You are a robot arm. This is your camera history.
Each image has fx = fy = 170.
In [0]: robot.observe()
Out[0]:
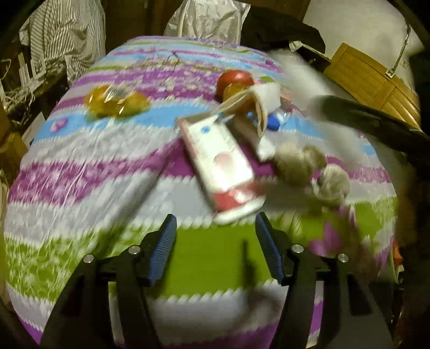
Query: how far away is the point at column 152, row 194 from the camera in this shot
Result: The depth is 13.9 cm.
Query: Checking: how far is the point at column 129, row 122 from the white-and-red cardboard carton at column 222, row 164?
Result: ~14.1 cm
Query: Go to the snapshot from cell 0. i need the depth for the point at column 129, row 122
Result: It's about 19.0 cm away.
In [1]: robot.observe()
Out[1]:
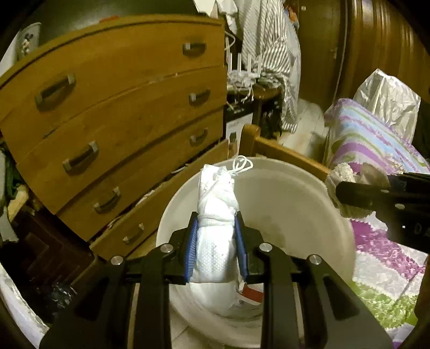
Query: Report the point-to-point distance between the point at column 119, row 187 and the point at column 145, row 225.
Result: The distance is about 22.2 cm.
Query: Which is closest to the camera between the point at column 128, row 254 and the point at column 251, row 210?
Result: Looks like the point at column 251, row 210.
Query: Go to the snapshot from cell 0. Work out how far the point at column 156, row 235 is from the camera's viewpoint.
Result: Close to 8.9 cm.
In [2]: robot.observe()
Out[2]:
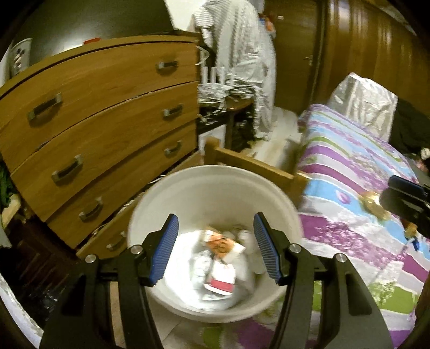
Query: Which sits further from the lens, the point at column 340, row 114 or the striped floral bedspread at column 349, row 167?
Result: I think the point at column 340, row 114.
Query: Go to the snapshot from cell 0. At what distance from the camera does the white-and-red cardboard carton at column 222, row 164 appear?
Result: I'd say 16.0 cm.
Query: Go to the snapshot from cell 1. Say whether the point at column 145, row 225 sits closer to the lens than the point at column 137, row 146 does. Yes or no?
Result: No
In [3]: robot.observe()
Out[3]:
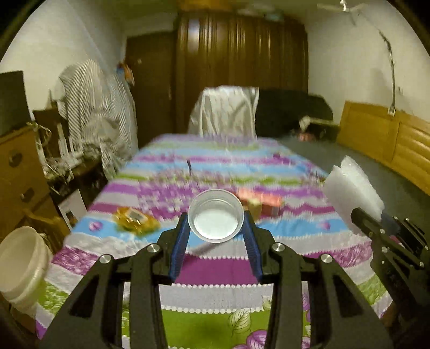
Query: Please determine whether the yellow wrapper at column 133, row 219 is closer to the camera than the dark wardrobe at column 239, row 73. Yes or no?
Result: Yes
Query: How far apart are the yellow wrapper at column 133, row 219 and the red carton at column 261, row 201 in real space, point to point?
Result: They're about 31.8 cm apart.
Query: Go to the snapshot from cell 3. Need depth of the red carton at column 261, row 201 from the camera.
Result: Approximately 42.3 cm.
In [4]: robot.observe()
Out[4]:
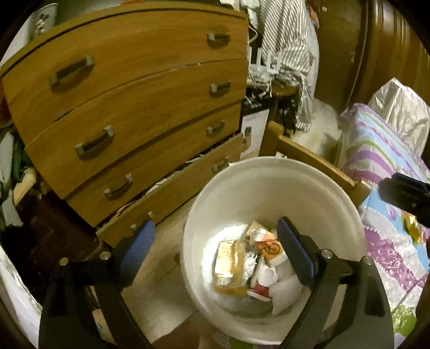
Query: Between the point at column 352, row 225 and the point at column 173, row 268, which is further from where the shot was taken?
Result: I'd go with the point at column 173, row 268.
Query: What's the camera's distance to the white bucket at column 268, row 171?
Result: The camera is 24.6 cm from the white bucket at column 268, row 171.
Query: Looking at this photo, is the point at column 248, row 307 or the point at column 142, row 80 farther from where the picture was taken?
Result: The point at column 142, row 80 sits farther back.
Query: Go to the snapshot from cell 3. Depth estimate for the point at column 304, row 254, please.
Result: It's roughly 28.1 cm from the lens.
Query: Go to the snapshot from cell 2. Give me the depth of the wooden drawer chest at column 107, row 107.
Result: 36.3 cm or so.
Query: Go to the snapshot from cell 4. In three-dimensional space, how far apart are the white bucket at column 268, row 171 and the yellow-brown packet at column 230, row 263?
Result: Best guess: 17.0 cm.
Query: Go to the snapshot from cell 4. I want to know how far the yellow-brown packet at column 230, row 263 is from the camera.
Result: 26.2 cm.
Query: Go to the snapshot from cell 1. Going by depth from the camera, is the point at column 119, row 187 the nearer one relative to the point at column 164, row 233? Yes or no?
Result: No
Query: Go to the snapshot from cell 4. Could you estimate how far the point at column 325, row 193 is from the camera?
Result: It's 22.0 cm away.
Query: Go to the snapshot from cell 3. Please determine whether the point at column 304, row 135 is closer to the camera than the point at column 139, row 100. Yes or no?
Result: Yes
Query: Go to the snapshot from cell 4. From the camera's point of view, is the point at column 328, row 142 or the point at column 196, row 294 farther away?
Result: The point at column 328, row 142 is deeper.
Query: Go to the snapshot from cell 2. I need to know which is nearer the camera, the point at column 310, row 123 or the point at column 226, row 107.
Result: The point at column 310, row 123, it seems.
